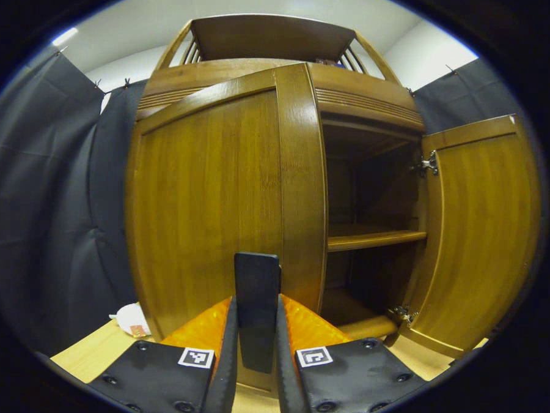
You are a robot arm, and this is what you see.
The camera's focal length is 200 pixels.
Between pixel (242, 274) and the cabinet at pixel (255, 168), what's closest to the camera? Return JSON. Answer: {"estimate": "pixel (242, 274)"}
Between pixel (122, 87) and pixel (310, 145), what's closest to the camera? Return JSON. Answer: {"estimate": "pixel (310, 145)"}
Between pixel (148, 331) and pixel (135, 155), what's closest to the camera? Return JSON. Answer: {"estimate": "pixel (135, 155)"}
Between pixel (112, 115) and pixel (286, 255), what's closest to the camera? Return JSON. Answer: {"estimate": "pixel (286, 255)"}
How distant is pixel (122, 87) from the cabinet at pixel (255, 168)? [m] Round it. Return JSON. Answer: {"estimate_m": 1.37}
